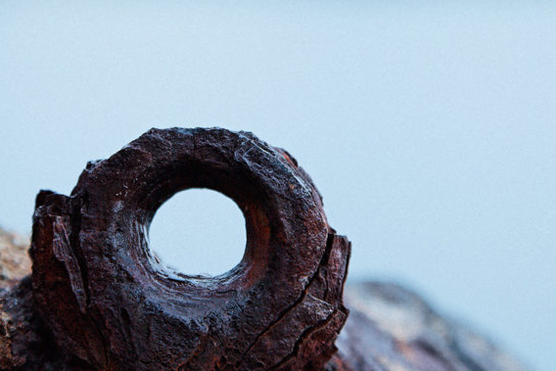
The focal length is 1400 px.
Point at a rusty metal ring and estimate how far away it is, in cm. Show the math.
Pixel: (185, 308)
Endpoints: (31, 251), (342, 278)
Size in pixels = √((342 - 31)² + (278 - 251)²) = 312 px
Physical size ≈ 8.0 cm
Depth = focal length · physical size / size in pixels = 1400 · 8.0 / 312 = 35.9 cm
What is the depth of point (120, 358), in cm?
35.3
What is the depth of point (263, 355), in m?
0.354
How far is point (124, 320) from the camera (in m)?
0.353
